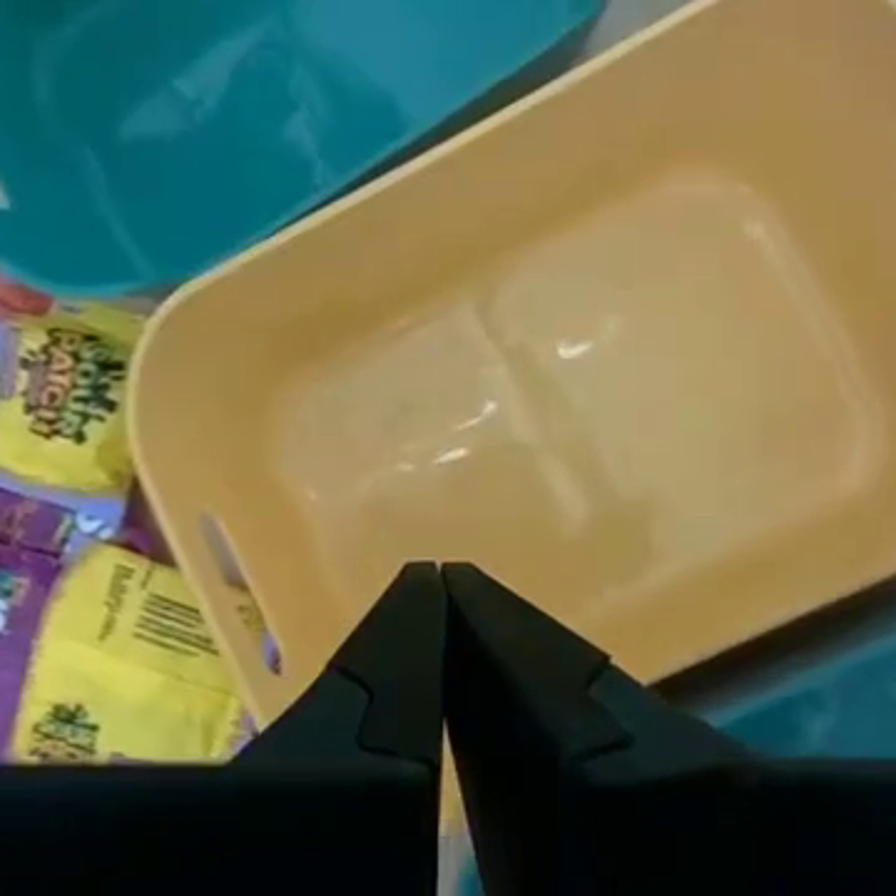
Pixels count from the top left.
To bring the tool in line with the empty orange bin at 655,396, nudge it right.
To bring the tool in line with the teal bin at 207,113, nudge it left.
The empty orange bin at 655,396 is at a depth of 9.9 inches.
